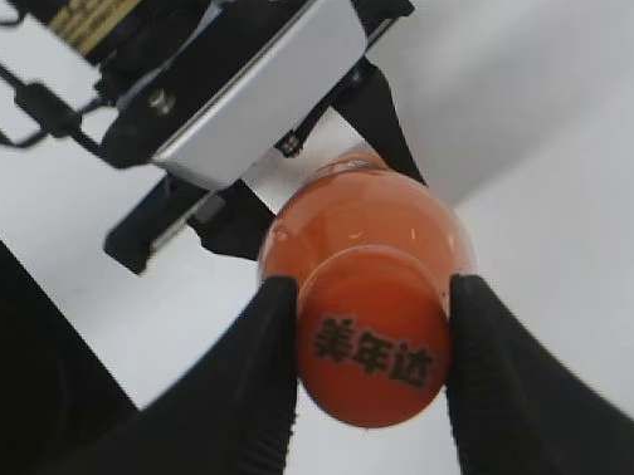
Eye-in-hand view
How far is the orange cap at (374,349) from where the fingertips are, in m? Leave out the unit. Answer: 0.010
